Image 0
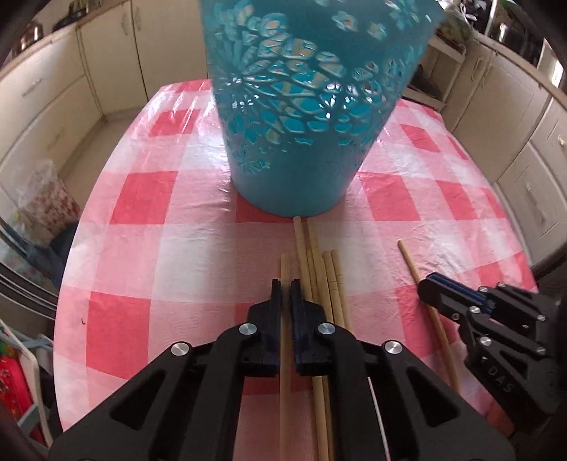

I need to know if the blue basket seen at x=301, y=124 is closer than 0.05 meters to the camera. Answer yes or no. no
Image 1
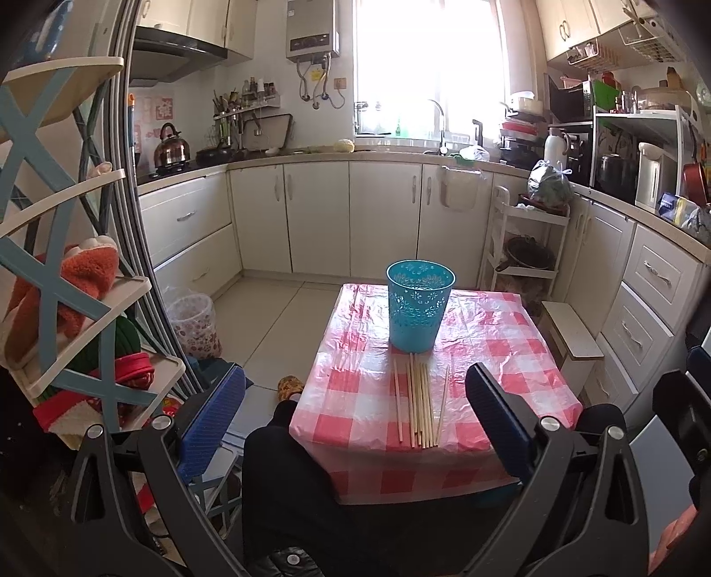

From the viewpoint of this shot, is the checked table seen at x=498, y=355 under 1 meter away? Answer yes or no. yes
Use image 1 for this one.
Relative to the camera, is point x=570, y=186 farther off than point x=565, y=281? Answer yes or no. no
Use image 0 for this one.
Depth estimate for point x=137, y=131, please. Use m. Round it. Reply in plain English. Along the camera's viewing axis, point x=137, y=131 is 0.20 meters out.
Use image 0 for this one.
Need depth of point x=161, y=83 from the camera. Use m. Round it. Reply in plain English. Relative to the camera, point x=161, y=83 sits at a depth of 0.82 meters.
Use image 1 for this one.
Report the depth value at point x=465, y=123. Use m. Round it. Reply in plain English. The camera is separated from point x=465, y=123 by 1.57 meters.
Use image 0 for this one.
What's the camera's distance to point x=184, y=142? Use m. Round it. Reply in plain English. From where the picture was taken, point x=184, y=142 is about 0.20 meters away.
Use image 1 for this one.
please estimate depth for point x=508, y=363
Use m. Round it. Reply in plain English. Point x=508, y=363 sits 0.50 meters from the camera.
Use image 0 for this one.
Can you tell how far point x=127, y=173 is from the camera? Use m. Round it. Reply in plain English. From where the picture was taken, point x=127, y=173 is about 0.17 meters away.
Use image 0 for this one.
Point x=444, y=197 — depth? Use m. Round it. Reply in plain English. Measured from the camera, point x=444, y=197 is 0.20 meters away.
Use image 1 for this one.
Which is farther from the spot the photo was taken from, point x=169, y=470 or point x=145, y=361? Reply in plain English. Of point x=169, y=470 and point x=145, y=361, the one sitting further away is point x=145, y=361.
